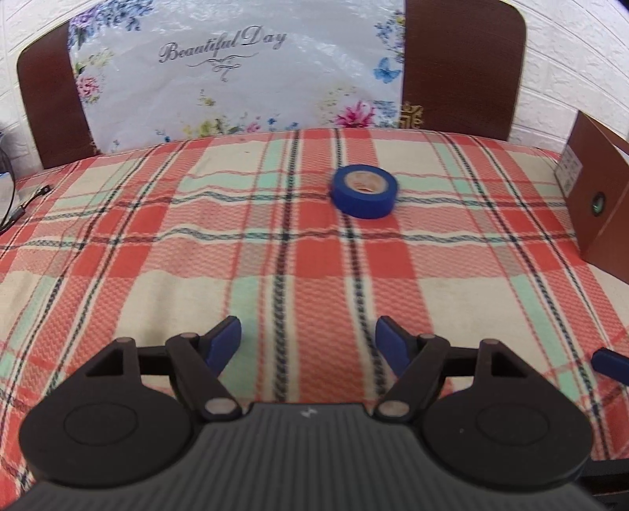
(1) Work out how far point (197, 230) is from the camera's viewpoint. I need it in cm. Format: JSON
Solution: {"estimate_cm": 21.4}
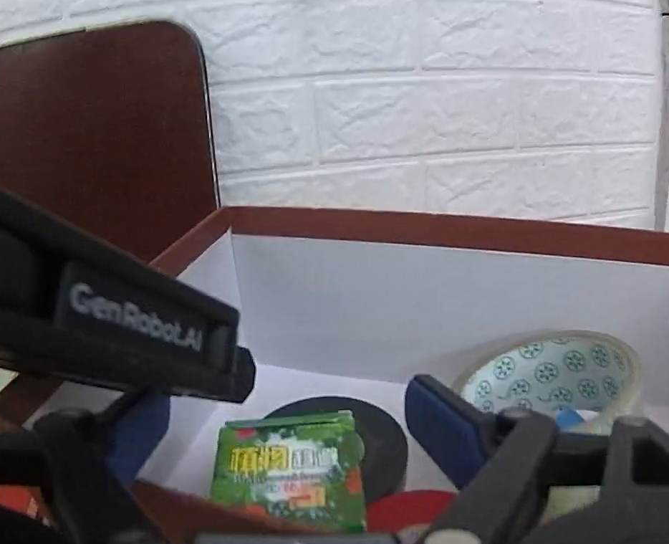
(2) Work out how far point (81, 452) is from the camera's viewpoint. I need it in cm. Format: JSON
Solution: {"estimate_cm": 7.6}
